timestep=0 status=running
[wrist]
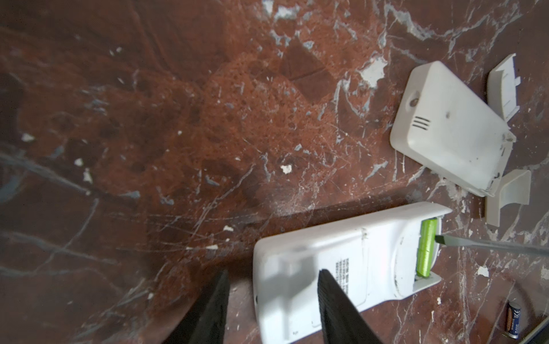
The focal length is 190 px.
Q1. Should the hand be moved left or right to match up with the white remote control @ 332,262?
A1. Right.

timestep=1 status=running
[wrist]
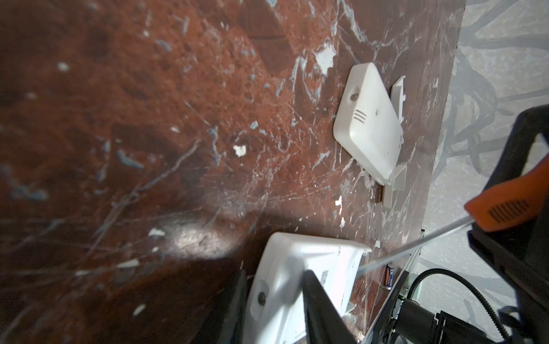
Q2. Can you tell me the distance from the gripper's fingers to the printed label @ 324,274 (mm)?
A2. ~33 mm.

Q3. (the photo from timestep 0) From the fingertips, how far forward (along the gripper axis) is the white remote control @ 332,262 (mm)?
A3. ~11 mm.

